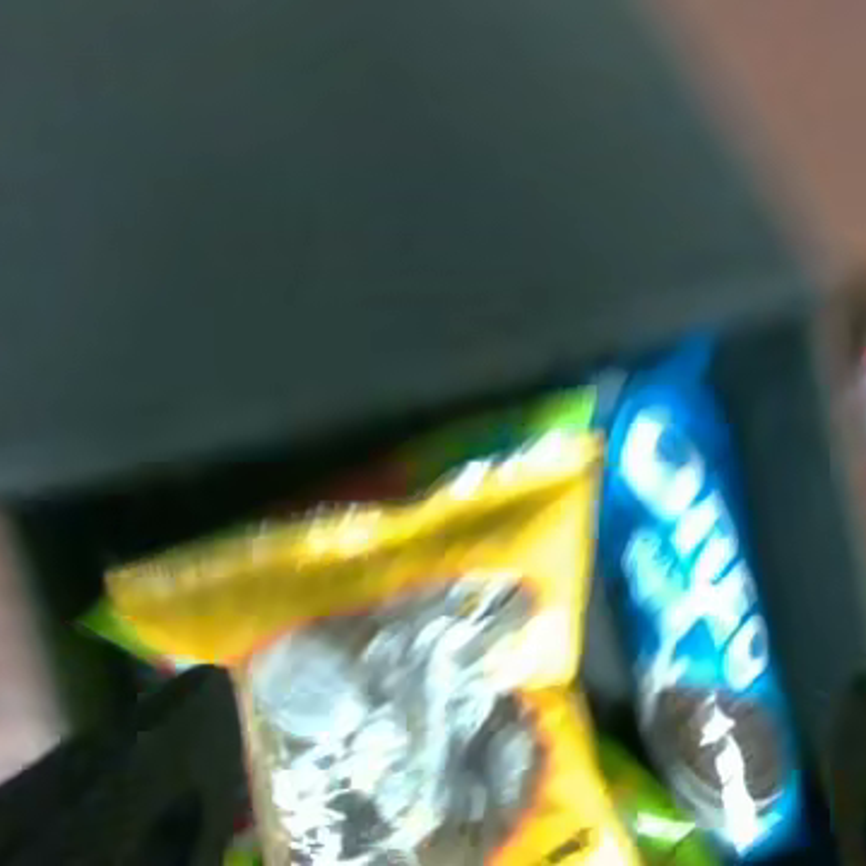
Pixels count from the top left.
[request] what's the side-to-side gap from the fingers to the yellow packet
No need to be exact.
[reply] left 0.03 metres
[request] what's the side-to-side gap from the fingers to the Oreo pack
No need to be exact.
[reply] right 0.05 metres
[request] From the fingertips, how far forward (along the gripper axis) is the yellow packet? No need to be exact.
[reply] 0.07 metres
